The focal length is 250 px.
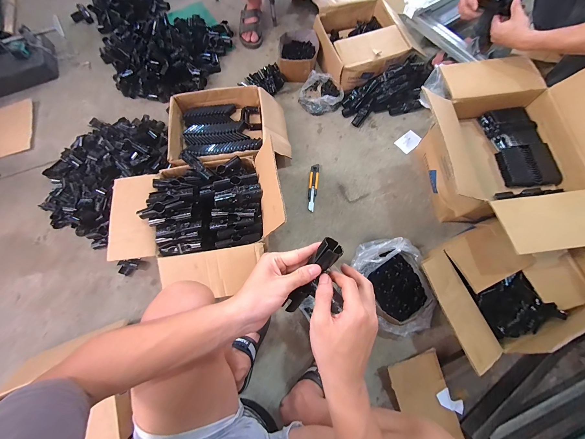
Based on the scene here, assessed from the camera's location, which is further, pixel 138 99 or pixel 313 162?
pixel 138 99

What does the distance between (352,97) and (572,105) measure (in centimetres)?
63.3

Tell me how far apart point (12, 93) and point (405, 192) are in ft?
5.487

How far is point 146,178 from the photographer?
2.472 ft

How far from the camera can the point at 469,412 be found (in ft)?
2.166

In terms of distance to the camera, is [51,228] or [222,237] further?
[51,228]

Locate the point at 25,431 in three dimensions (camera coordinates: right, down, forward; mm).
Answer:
(-252, 200, 233)

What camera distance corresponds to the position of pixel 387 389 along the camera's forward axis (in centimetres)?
70.1

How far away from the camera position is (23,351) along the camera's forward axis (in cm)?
75.8

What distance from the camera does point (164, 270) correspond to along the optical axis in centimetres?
70.4

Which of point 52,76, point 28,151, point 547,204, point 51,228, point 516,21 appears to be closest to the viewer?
point 547,204

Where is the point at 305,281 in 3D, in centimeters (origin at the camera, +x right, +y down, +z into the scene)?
(1.9, 8.6, 34.2)

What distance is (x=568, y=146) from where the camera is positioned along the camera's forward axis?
66.8cm

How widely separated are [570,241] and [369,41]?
0.907 metres

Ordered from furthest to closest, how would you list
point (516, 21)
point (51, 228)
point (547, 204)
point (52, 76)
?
point (52, 76) > point (51, 228) > point (516, 21) > point (547, 204)

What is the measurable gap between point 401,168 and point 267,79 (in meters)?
0.644

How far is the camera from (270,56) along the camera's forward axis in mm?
1109

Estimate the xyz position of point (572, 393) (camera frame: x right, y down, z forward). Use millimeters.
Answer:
(737, 458, 651)

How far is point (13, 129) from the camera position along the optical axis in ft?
3.245

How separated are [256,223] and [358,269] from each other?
32.7cm

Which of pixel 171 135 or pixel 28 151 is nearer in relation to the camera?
pixel 171 135

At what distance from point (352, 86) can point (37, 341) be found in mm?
1389

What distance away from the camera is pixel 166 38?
3.307 feet
